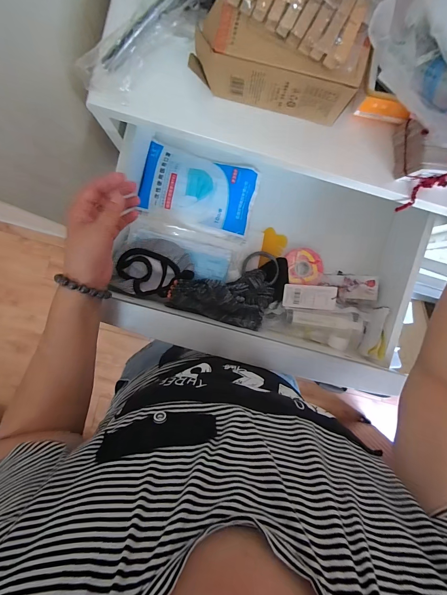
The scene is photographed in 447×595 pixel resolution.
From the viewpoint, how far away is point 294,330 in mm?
544

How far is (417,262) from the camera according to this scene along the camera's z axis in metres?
0.468

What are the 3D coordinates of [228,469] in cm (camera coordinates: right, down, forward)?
(0.4, 14.1, 23.3)

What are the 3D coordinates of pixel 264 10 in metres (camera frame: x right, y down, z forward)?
(0.043, -0.296, 0.293)

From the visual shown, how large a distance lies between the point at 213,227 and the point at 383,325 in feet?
1.135

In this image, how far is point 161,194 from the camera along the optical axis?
1.711 feet

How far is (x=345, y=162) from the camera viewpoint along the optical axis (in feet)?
1.389

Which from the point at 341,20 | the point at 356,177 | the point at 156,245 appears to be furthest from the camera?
the point at 156,245

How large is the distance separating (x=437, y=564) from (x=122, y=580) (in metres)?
0.206

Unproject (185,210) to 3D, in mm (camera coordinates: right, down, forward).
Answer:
(-70, -160, 523)

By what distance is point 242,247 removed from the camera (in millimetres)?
541

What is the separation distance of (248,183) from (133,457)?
1.547 ft

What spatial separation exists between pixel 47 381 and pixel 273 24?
468 mm

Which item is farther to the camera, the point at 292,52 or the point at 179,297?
the point at 179,297

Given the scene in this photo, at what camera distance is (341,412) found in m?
1.286

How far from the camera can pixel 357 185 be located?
0.420m

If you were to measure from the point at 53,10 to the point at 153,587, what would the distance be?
534mm

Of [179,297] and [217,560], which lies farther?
[179,297]

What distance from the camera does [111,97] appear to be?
38.2 cm

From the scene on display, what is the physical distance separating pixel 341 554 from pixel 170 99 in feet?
1.818

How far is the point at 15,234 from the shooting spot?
4.387 feet

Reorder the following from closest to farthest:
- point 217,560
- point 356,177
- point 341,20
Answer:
point 217,560 < point 341,20 < point 356,177

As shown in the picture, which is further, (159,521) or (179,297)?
(179,297)
